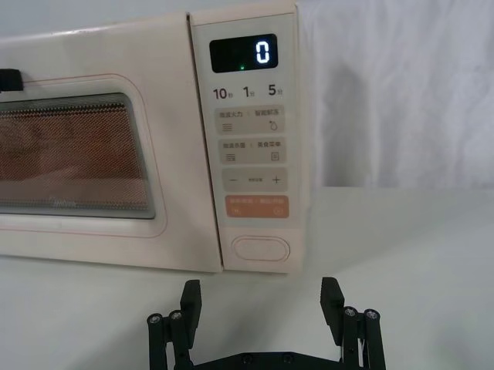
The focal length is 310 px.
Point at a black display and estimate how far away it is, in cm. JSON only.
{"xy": [249, 53], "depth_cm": 22.8}
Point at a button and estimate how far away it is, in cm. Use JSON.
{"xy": [251, 248], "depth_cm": 29.8}
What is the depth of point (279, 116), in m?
0.243
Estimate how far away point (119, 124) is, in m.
0.280
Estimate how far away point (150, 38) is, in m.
0.239
